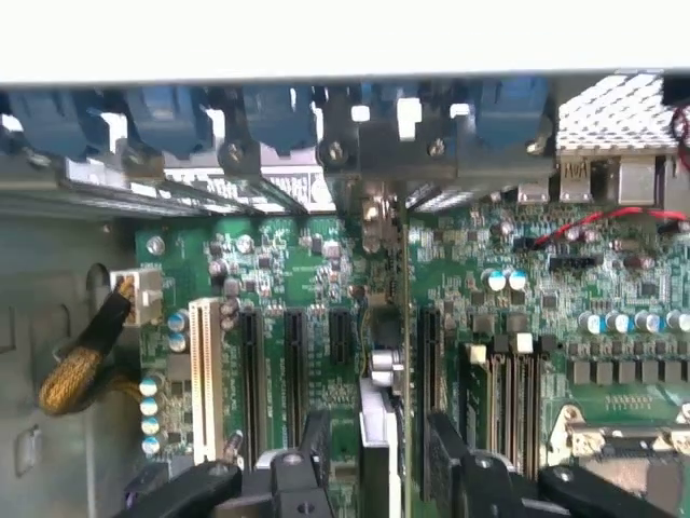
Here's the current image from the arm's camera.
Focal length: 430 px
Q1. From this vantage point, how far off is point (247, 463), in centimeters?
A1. Close to 20 centimeters.

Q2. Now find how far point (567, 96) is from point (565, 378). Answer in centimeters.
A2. Just about 15 centimeters.

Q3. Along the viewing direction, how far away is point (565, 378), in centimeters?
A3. 20 centimeters, roughly.

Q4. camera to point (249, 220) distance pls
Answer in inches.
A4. Somewhere near 8 inches.

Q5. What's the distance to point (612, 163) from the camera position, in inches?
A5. 7 inches.

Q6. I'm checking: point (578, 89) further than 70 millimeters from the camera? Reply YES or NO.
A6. YES.

